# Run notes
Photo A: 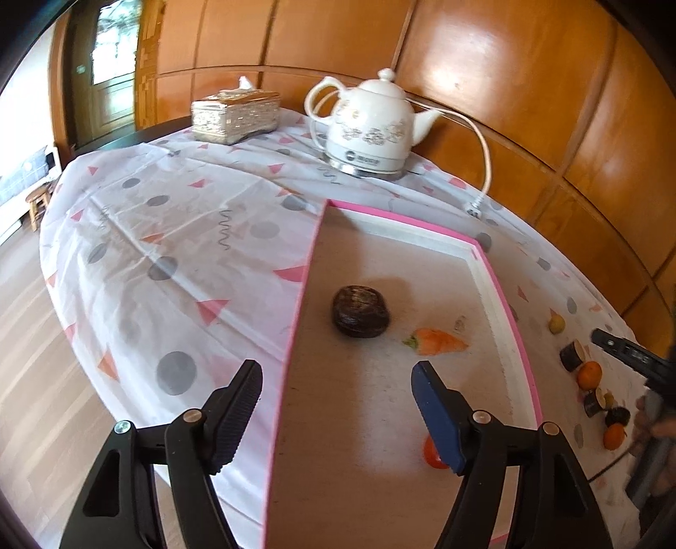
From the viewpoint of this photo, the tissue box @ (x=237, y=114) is 37.9 centimeters away.
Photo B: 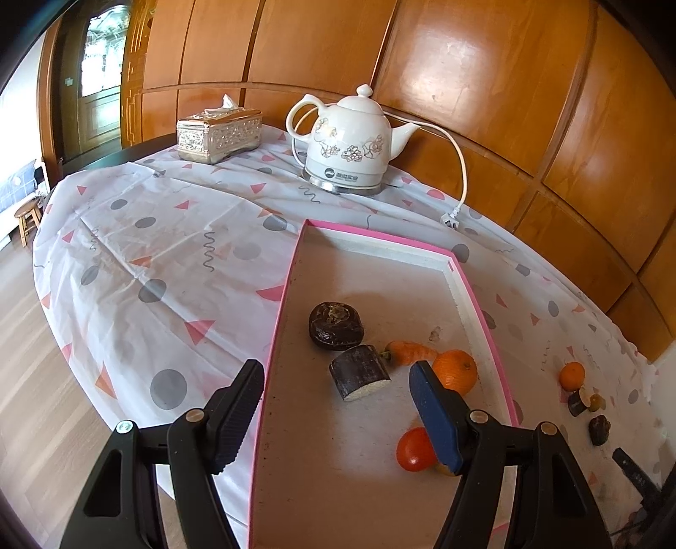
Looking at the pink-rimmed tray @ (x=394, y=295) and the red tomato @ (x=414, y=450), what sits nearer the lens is the red tomato.
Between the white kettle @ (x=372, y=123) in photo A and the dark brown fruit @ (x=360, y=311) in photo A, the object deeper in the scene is the white kettle.
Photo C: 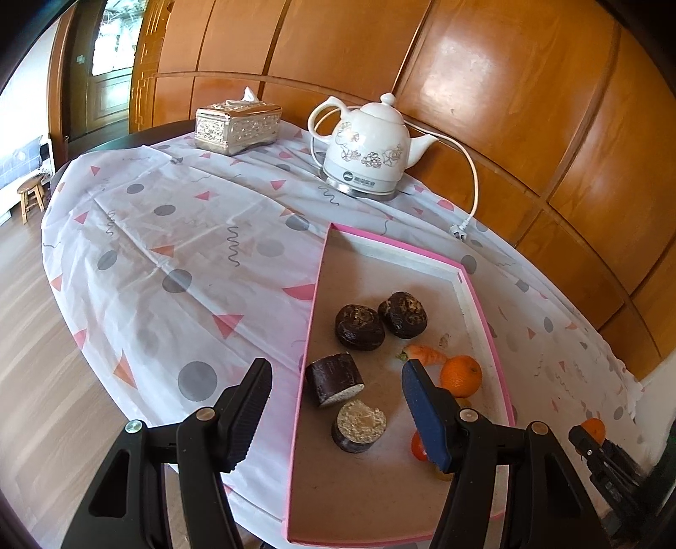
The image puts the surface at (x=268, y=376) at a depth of 11.1 centimeters.
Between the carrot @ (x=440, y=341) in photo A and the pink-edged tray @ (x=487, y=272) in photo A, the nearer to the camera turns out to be the carrot.
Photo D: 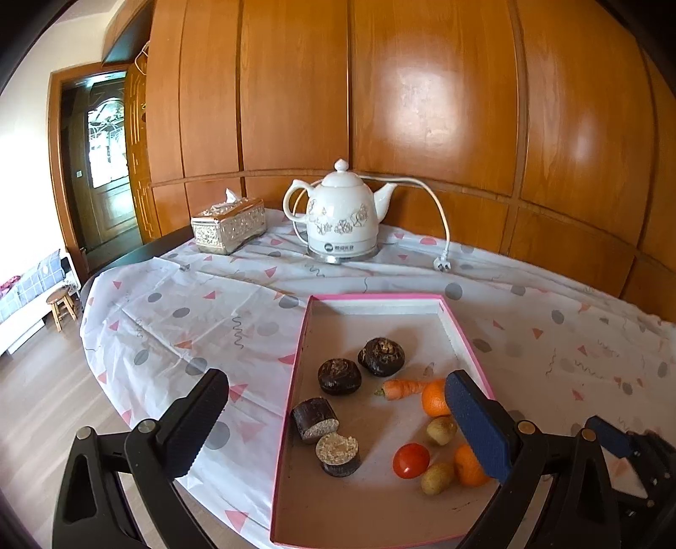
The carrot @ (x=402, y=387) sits 22.6 centimeters from the camera.
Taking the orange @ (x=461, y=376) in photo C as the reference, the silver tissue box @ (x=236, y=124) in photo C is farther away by 20.3 centimeters.
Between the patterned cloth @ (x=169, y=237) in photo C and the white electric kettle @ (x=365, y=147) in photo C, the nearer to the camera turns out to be the patterned cloth.
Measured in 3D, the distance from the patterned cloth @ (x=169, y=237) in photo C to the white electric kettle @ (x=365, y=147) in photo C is 31.7 centimeters.
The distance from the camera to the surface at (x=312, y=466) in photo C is 14.1 centimeters.
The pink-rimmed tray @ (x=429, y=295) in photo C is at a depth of 29.3 centimeters.
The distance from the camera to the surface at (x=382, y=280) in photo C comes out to 28.5 centimeters.
